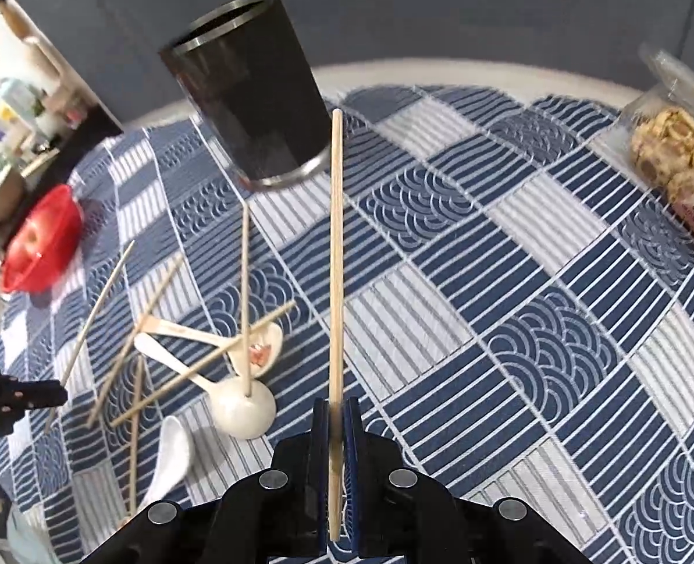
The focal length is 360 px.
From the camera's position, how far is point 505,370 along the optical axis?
0.20 metres

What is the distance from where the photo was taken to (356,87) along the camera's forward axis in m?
0.38

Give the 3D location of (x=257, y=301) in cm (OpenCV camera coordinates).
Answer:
(-6.7, 1.4, 26.5)

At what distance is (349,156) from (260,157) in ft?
0.27

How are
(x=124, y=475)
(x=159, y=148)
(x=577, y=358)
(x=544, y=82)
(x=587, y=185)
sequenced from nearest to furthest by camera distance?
(x=577, y=358) < (x=124, y=475) < (x=587, y=185) < (x=544, y=82) < (x=159, y=148)

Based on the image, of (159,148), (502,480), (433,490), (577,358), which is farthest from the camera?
(159,148)

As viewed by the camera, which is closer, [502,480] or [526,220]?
[502,480]

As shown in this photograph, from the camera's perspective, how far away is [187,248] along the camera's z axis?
31.7 cm

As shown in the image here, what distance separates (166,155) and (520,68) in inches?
18.36

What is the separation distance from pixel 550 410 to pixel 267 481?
0.572ft

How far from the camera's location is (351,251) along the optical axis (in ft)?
0.87

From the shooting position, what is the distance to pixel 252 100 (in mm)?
243

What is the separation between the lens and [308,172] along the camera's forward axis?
314 mm

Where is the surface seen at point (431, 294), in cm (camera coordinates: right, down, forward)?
(5.6, 0.7, 23.2)

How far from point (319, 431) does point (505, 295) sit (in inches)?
6.61

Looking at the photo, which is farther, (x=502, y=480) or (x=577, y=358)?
(x=577, y=358)

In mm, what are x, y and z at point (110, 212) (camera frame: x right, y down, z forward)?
(-319, -105, 406)

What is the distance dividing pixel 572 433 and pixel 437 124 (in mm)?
286

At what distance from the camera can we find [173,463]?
0.661 feet

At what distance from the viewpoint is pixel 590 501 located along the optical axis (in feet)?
0.46

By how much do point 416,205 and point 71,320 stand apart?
15.32 inches

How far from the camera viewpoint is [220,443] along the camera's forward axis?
215 mm

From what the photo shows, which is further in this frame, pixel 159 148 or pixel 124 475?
pixel 159 148
